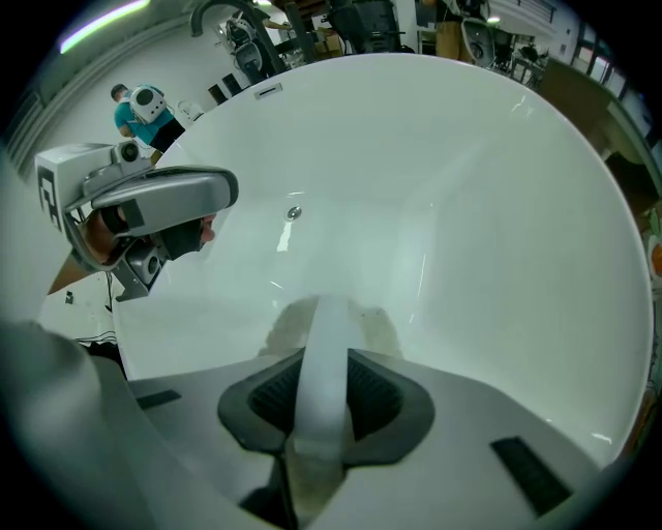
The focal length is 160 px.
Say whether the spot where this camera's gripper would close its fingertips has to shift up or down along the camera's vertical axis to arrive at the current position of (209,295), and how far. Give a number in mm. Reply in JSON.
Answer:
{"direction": "down", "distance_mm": 66}

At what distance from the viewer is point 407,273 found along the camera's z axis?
43.6cm

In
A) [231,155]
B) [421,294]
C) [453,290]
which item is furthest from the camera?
[231,155]

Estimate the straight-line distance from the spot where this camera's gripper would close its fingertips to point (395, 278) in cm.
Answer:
39.3

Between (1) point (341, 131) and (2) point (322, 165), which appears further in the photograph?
(2) point (322, 165)

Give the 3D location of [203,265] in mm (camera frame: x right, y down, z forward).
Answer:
(-661, -24, 672)

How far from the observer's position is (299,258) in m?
0.554

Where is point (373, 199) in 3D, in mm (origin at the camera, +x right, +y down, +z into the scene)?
(153, -255, 522)

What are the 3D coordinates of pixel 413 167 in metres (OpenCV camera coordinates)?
(0.235, -0.295, 0.369)

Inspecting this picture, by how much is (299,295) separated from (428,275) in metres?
0.404

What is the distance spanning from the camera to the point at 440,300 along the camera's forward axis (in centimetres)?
35.9

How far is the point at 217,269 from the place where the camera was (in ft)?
2.134

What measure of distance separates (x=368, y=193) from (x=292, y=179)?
321 mm

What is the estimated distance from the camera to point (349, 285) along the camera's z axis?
0.478 meters

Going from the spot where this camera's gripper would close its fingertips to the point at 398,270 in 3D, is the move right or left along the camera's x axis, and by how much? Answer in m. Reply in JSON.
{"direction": "right", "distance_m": 0.211}

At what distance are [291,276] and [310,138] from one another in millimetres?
468

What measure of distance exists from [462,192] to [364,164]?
11.66 inches

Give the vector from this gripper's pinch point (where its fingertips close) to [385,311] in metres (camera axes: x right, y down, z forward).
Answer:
(0.161, 0.064, 0.318)

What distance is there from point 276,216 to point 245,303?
0.389m

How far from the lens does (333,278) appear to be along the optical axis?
497 millimetres

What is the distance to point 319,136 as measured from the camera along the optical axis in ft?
1.283

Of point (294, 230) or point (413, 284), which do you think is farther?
point (294, 230)

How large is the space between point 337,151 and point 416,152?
0.766 feet

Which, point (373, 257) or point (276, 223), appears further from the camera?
point (276, 223)

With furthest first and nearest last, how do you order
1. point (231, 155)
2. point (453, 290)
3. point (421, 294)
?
point (231, 155)
point (421, 294)
point (453, 290)

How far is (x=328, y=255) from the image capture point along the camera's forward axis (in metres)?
0.529

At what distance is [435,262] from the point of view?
15.54 inches
